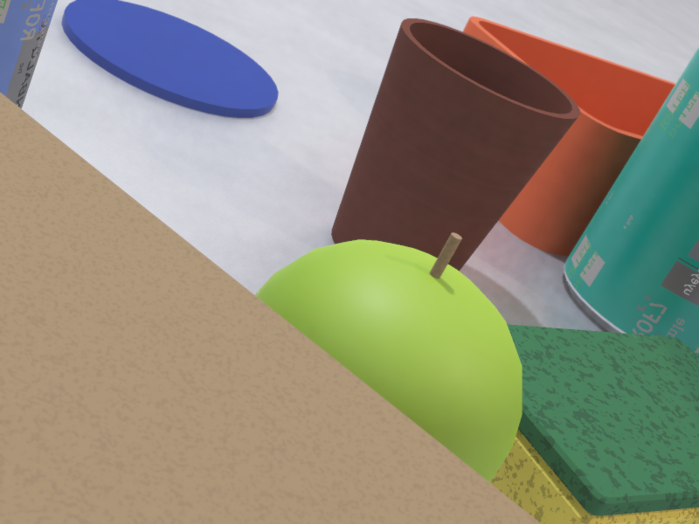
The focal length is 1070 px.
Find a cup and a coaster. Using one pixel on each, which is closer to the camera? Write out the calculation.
Cup: at (448, 141), depth ≈ 32.7 cm
Coaster: at (169, 58), depth ≈ 43.9 cm
Depths: 32.7 < 43.9
Closer to the camera: cup
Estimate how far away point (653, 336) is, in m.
0.344
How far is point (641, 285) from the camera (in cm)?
39.3
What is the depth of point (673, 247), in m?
0.385
